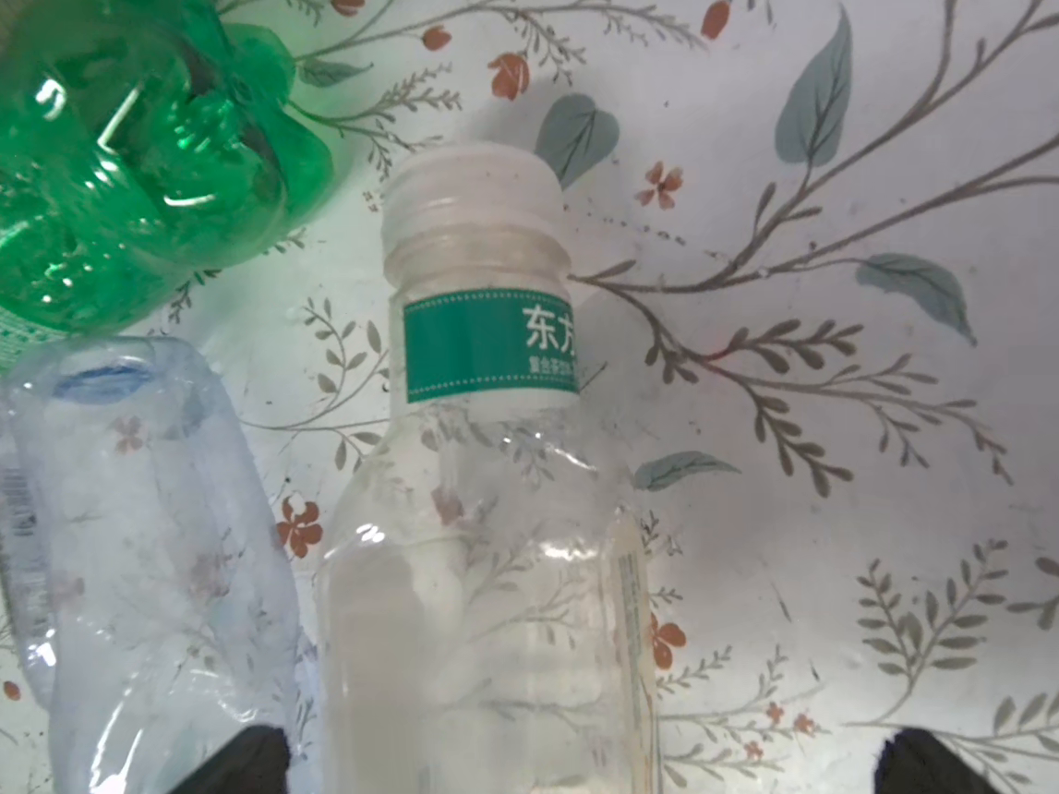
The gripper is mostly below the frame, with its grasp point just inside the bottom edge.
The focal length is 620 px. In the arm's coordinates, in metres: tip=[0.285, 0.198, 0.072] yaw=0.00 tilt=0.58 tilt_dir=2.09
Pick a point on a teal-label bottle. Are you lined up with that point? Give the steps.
Teal-label bottle: pixel (485, 594)
Where the gripper would land: (612, 734)
Error right in the image ≈ -0.022 m
Error up in the image ≈ 0.022 m
Image right, in the arm's axes = (cos(yaw), sin(yaw)) = (cos(0.00), sin(0.00)) = (1.000, 0.000)
Image up, in the arm's axes = (-sin(yaw), cos(yaw)) = (0.000, 1.000)
Move = error right · image right + error up · image up = -0.022 · (1.000, 0.000) + 0.022 · (0.000, 1.000) = (-0.022, 0.022) m
Target = tip + move = (0.285, 0.198) + (-0.022, 0.022) = (0.263, 0.220) m
Length of the move = √((-0.022)² + 0.022²) = 0.031 m
Lined up (within 0.02 m)? 0.031 ≥ 0.02, so no
